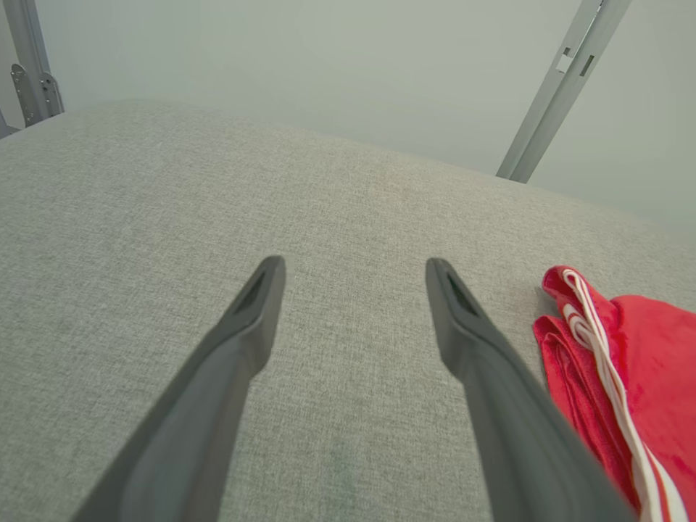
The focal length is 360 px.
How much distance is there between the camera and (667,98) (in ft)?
2.021

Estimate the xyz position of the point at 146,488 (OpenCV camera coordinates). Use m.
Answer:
(-0.031, 0.035, 0.053)

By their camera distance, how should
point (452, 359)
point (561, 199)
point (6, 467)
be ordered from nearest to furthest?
point (452, 359), point (6, 467), point (561, 199)

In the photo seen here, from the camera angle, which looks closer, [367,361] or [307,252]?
[367,361]

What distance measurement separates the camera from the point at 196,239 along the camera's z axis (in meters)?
0.230

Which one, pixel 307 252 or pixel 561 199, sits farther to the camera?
pixel 561 199

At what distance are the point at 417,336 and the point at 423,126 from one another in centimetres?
58.7

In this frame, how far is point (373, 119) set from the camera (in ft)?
2.282

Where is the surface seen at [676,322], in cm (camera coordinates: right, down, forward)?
(21.3, 4.0, 22.8)

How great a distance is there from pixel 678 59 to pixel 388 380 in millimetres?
785

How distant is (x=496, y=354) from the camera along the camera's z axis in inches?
2.80

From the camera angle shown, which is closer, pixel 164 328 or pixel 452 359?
pixel 452 359

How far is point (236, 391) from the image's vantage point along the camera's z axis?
0.242ft

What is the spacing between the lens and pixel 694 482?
0.508 ft

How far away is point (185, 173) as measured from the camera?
0.285 meters

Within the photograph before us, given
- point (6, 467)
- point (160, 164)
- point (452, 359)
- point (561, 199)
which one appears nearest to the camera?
point (452, 359)

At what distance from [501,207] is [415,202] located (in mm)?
96

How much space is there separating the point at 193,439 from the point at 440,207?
0.295m

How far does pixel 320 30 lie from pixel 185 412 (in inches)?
27.44

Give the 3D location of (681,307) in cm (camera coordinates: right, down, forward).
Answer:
(27.3, 3.8, 28.5)

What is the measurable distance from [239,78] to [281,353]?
65.8cm

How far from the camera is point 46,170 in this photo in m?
0.260

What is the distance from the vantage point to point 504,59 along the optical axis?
60.6 centimetres
